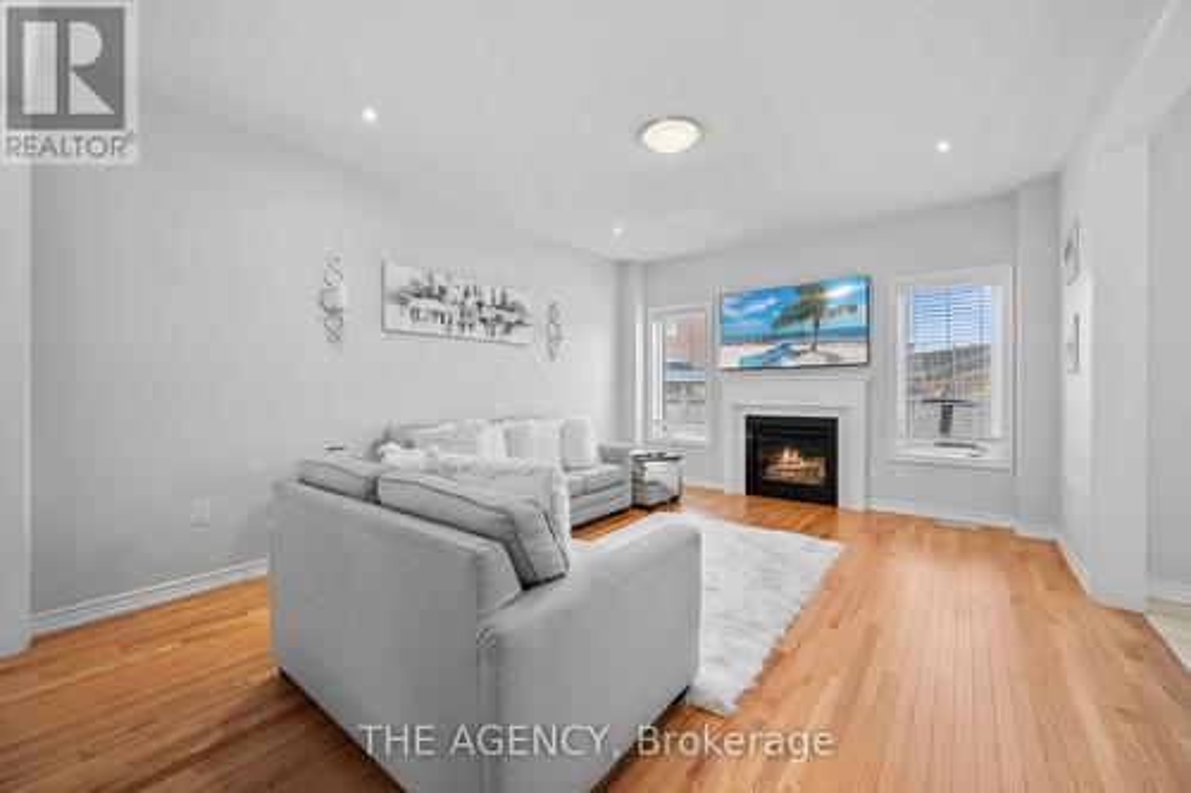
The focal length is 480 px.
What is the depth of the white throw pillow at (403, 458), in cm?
191.3
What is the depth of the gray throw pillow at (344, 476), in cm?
182.7
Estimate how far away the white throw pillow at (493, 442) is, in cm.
389.7
